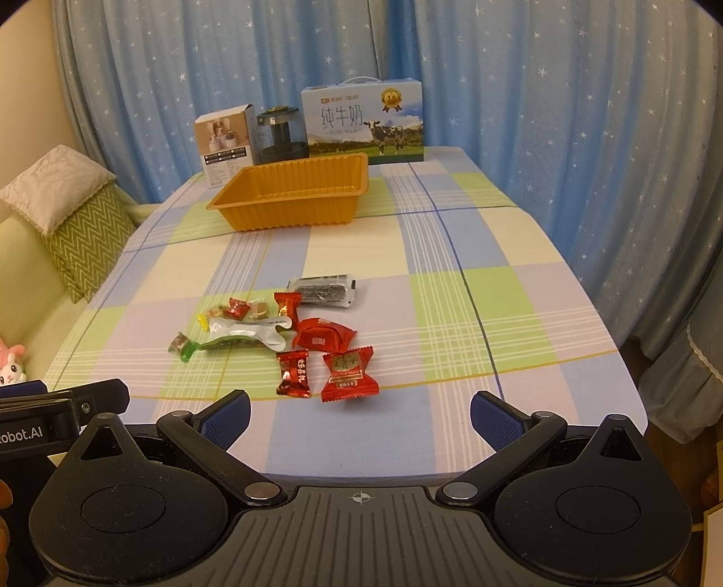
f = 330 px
### how far away is the surface at (361, 210) from the camera in this shot
A) 58 millimetres
B) 271 millimetres
C) 585 millimetres
D) 126 millimetres
C

### Is the camera more than 200 millimetres away from the surface at (334, 470)?
A) No
B) Yes
B

### So how far away from us is the surface at (395, 111) in this picture?
A) 1201 millimetres
B) 669 millimetres
C) 2155 millimetres
D) 373 millimetres
B

### Estimate the distance from the camera to the surface at (445, 235).
A) 761 millimetres
B) 339 millimetres
C) 508 millimetres
D) 227 millimetres
C

### Range to the surface at (238, 287)?
A) 2057 millimetres
B) 971 millimetres
C) 459 millimetres
C

